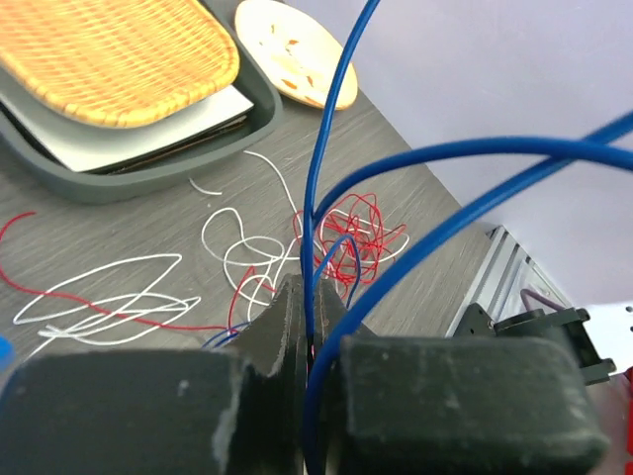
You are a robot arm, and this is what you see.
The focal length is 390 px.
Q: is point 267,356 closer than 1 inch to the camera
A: no
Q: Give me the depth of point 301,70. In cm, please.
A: 55.6 centimeters
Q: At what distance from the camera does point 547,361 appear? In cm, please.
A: 3.4 centimeters
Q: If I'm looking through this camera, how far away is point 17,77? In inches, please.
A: 10.5 inches
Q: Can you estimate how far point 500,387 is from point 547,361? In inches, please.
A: 0.2 inches
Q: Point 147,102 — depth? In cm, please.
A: 31.6 centimeters
